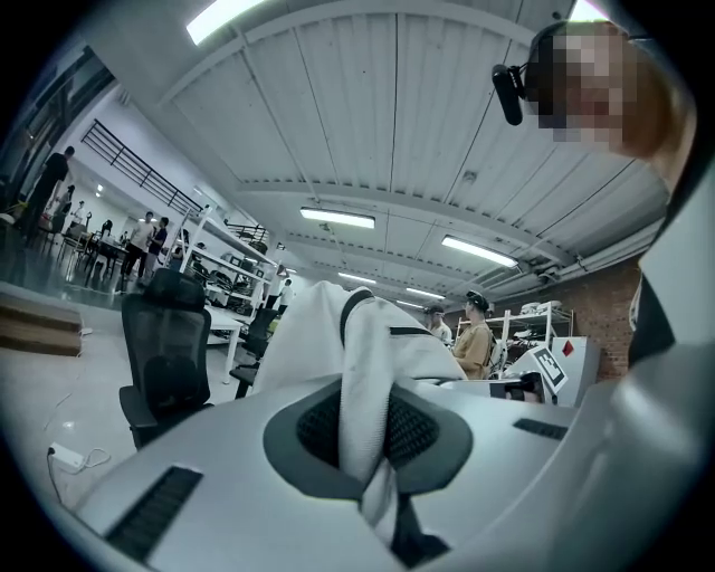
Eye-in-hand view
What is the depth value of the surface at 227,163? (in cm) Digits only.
200

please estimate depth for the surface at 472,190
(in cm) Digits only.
162

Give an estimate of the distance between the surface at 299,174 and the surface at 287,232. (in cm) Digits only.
248

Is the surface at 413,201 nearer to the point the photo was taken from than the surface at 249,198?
Yes

